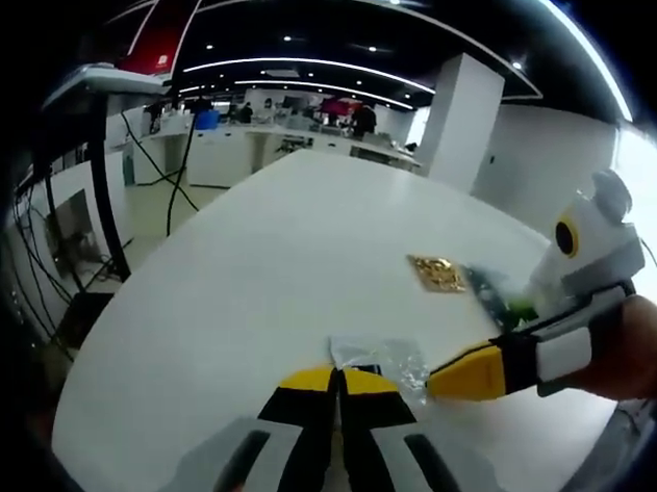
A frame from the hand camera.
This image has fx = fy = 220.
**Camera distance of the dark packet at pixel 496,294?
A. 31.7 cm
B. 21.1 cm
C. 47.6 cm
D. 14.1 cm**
B

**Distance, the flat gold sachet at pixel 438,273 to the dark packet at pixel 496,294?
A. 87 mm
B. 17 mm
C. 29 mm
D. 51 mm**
A

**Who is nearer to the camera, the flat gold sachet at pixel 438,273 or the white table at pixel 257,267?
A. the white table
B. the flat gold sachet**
A

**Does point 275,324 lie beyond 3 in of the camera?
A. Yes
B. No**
A

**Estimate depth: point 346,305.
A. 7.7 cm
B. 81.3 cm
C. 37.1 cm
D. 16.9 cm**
D

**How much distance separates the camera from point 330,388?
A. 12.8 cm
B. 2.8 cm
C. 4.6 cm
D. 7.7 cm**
D

